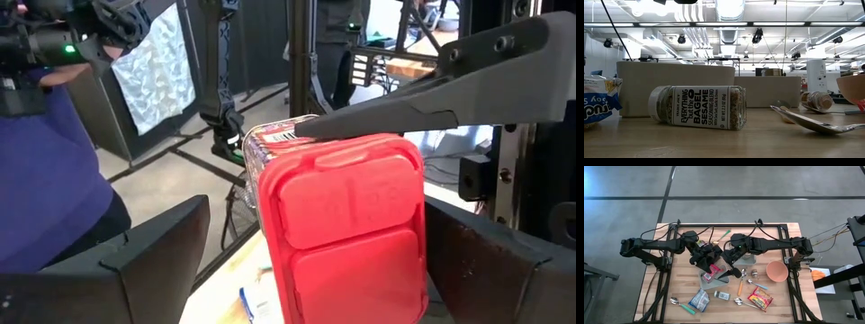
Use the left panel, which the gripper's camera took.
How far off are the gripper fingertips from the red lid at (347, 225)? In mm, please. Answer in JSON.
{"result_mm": 33}

